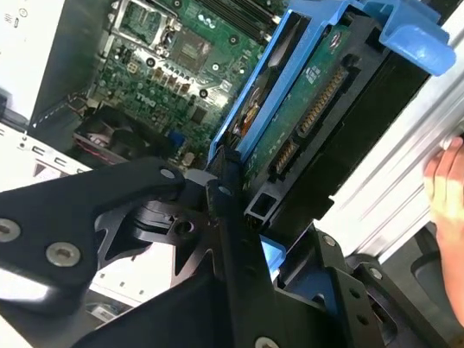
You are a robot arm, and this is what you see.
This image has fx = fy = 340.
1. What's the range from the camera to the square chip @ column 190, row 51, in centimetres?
Maybe 41.3 cm.
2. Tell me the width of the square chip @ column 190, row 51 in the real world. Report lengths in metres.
That'd be about 0.041 m.
